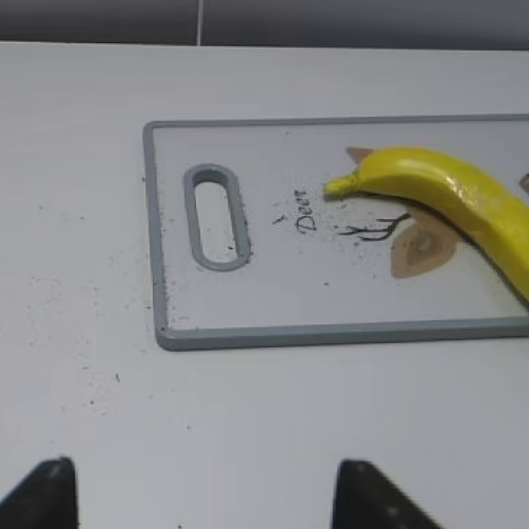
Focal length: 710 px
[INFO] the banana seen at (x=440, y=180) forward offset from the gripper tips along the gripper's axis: 39.2 cm
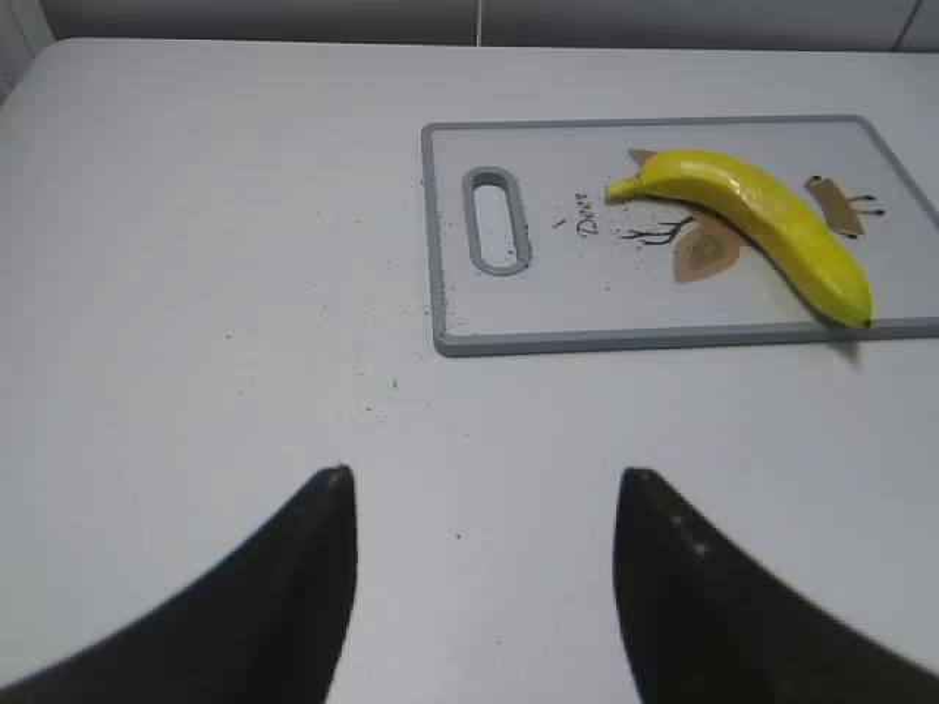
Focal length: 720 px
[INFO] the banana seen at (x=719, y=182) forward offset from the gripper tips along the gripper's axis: 39.4 cm
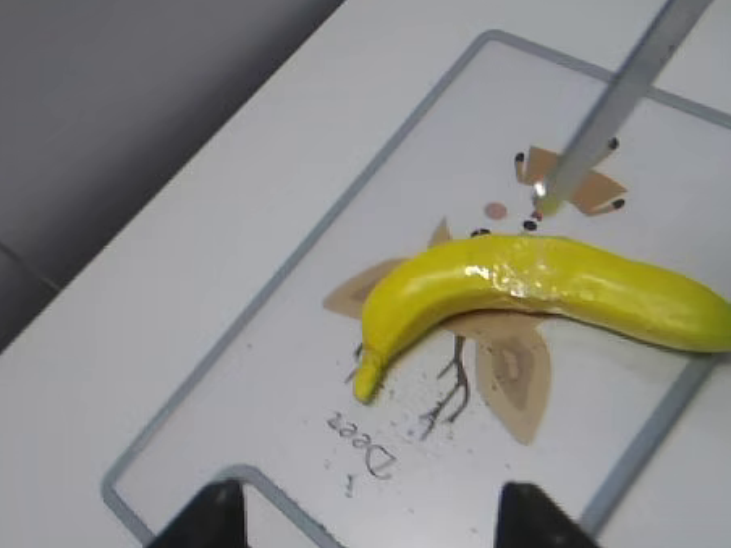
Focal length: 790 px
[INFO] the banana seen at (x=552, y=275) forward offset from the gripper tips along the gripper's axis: 27.2 cm
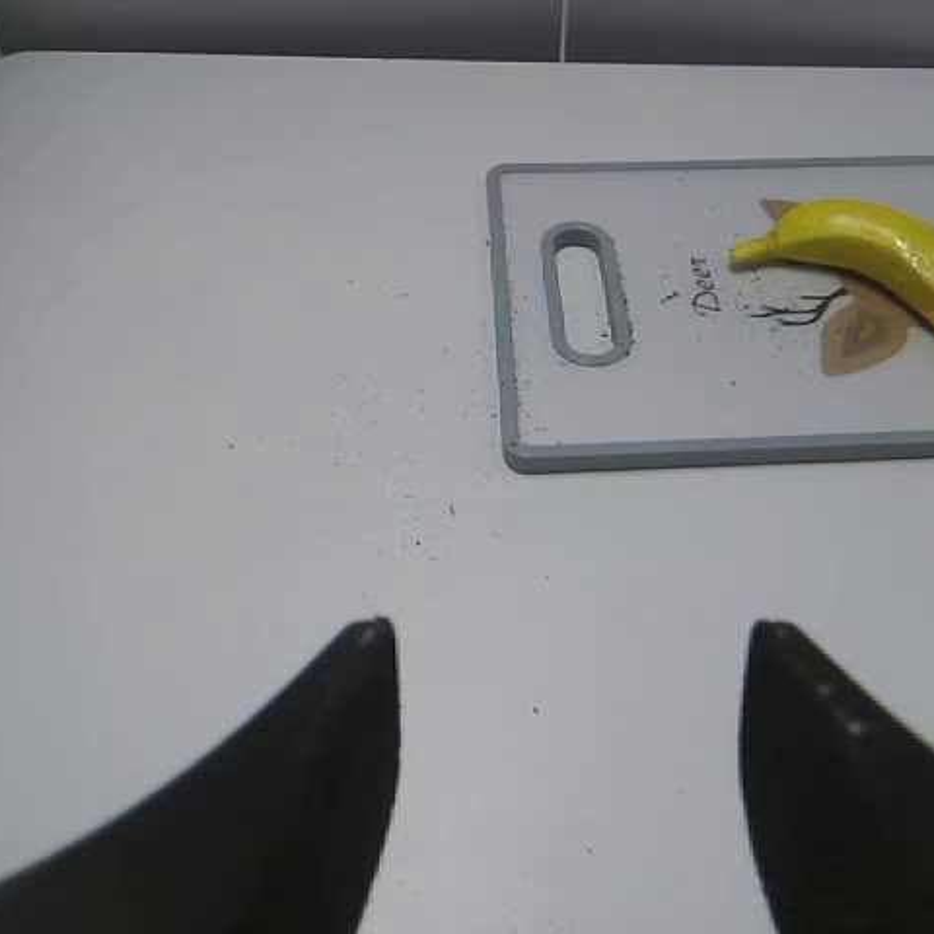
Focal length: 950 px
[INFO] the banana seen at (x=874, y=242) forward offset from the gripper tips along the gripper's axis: 39.6 cm
